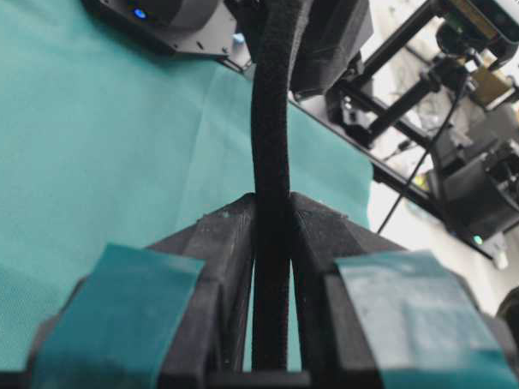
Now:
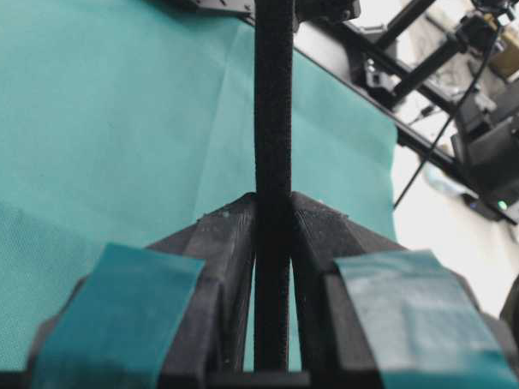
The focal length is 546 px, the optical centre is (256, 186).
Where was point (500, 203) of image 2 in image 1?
[475, 238]
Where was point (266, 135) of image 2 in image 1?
moved
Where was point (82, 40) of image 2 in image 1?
[59, 87]
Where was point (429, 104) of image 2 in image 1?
[406, 138]
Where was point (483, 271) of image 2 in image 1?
hidden
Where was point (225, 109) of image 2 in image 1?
[202, 151]
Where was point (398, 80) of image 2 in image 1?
[374, 116]
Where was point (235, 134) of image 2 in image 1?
[212, 176]
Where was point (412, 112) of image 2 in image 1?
[388, 148]
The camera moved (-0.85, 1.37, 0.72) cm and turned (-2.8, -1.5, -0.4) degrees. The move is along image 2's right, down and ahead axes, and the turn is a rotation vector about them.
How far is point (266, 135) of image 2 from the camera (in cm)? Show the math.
Same point in image 1: it moved, so can't triangulate
Depth by eye: about 14.3 cm
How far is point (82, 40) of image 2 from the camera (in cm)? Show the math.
Same point in image 1: (59, 87)
Lens distortion: small
Corrected for the turn = (59, 87) rotated by (2.8, 1.5, 0.4) degrees = (74, 59)
Shift in y = 59 - 40 = 19 px
Pixels from centre = 59 - 186 = -127 px
Depth = (focal length * move down - pixels from centre * move ahead) / shift = (546 * 1.37 - (-127) * 0.72) / 19 = (748.02 - (-91.44)) / 19 = 839.46 / 19 = 44.2 cm
